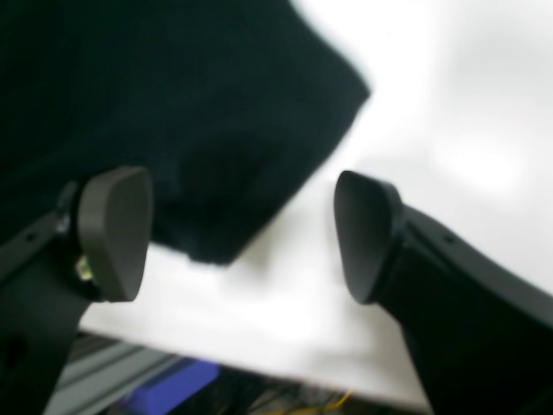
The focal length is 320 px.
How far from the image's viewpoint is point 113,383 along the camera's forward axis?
12.71 inches

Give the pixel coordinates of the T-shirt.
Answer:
(131, 114)

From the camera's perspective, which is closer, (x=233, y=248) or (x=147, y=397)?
(x=233, y=248)

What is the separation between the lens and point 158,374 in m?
0.37

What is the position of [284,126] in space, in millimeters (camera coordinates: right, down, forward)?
(4, -47, 185)

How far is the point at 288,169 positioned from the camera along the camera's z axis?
18.5 centimetres

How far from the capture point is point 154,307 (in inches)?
8.59

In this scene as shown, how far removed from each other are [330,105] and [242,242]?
0.312 ft

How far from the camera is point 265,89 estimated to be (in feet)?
0.62

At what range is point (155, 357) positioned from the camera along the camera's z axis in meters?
0.38

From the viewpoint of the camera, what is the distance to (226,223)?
199 mm

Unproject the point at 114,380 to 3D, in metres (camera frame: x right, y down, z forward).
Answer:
(-0.177, 0.189, 0.325)

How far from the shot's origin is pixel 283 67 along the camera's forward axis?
188 millimetres

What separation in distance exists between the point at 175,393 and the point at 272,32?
411 mm

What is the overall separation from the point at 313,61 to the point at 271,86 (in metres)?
0.03

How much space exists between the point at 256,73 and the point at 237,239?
0.10 metres
